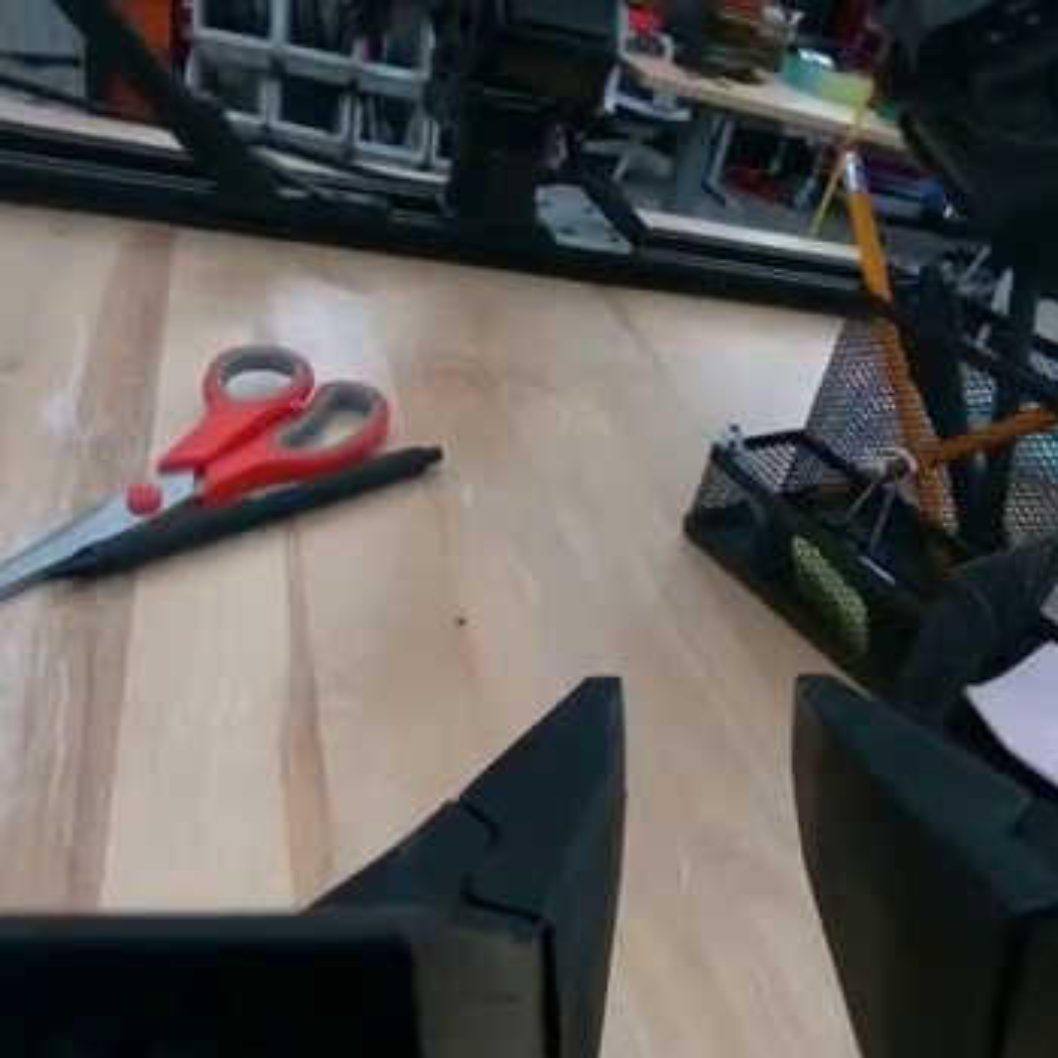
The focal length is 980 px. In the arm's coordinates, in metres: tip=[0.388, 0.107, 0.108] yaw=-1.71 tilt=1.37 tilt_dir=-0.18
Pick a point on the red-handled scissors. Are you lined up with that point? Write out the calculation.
Red-handled scissors: at (285, 433)
Spot straight below the gripper: below the image
Error right in the image ≈ -0.109 m
Error up in the image ≈ 0.235 m
Image right, in the arm's axes = (cos(yaw), sin(yaw)) = (cos(-1.71), sin(-1.71)) = (-0.139, -0.990)
Image up, in the arm's axes = (-sin(yaw), cos(yaw)) = (0.990, -0.139)
Move = error right × image right + error up × image up = -0.109 × (-0.139, -0.990) + 0.235 × (0.990, -0.139) = (0.248, 0.075) m
New position = tip + move = (0.388, 0.107) + (0.248, 0.075) = (0.636, 0.182) m
Length of the move = √(0.248² + 0.075²) = 0.259 m
Lined up (within 0.02 m)? 0.259 ≥ 0.02, so no
